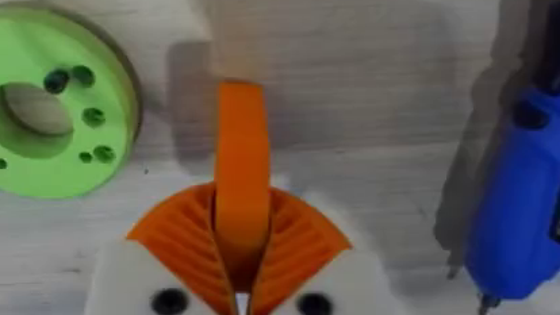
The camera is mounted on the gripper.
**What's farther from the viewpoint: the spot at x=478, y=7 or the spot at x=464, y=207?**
The spot at x=464, y=207

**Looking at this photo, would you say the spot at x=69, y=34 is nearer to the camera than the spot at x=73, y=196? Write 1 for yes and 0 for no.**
1

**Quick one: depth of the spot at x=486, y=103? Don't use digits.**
Two hundred forty-three millimetres

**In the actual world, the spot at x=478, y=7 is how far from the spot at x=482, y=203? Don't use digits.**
Ninety-three millimetres

